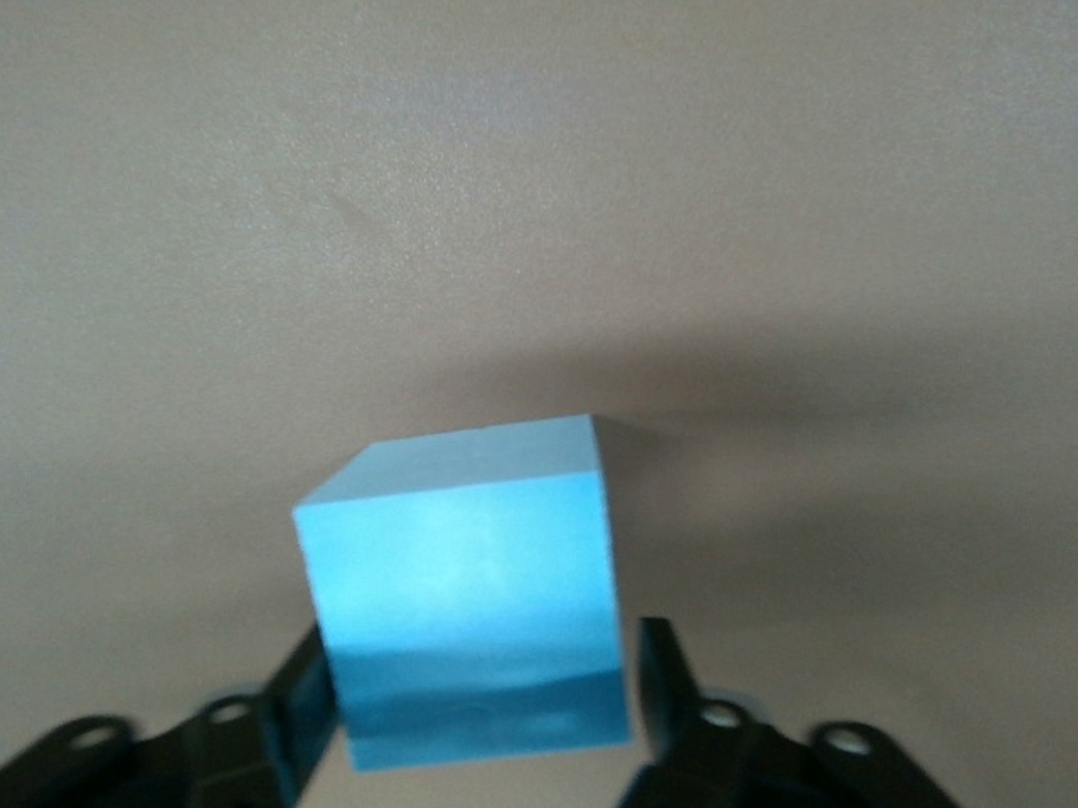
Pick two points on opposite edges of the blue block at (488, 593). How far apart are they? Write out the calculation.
Actual size ≈ 5.6 cm
Edge pixels: (319, 615), (614, 577)
Apparent size = √((614 − 319)² + (615 − 577)²) = 297 px
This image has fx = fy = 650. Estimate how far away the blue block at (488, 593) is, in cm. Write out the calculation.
Distance = focal length × actual size ÷ apparent size = 650 × 5.6 ÷ 297 = 12.3 cm
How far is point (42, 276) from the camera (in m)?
0.179
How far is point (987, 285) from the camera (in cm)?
17.1
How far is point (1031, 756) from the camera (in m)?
0.193
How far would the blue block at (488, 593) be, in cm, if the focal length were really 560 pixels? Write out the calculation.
Distance = focal length × actual size ÷ apparent size = 560 × 5.6 ÷ 297 = 10.6 cm
